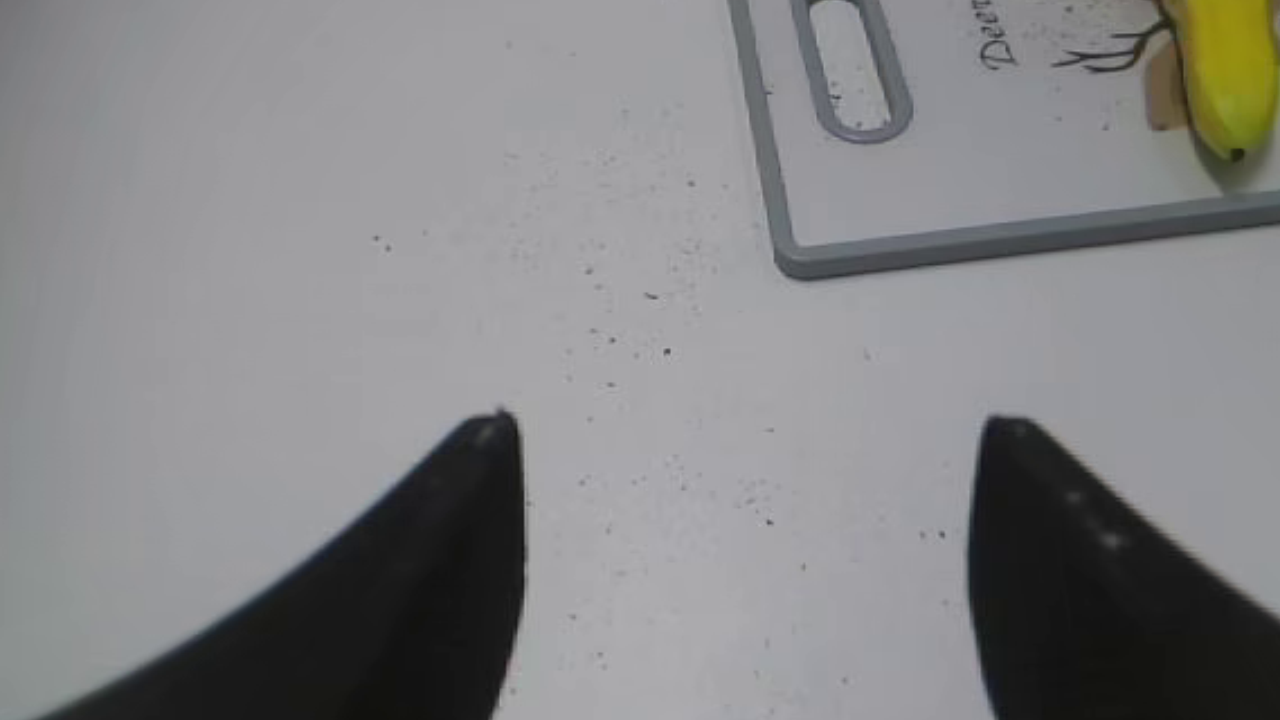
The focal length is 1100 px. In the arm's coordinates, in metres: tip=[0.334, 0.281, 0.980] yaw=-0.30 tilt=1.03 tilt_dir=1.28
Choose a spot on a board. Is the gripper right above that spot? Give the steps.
Board: at (777, 149)
Going straight down, the gripper lands: below the picture
Error right in the picture ≈ 0.016 m
Error up in the picture ≈ 0.249 m
Picture right, in the arm's axes = (cos(yaw), sin(yaw)) = (cos(-0.30), sin(-0.30)) = (0.955, -0.296)
Picture up, in the arm's axes = (-sin(yaw), cos(yaw)) = (0.296, 0.955)
Move = error right × picture right + error up × picture up = 0.016 × (0.955, -0.296) + 0.249 × (0.296, 0.955) = (0.089, 0.233) m
New position = tip + move = (0.334, 0.281) + (0.089, 0.233) = (0.423, 0.514) m
Length of the move = √(0.089² + 0.233²) = 0.249 m
Lined up (within 0.02 m)? 0.249 ≥ 0.02, so no
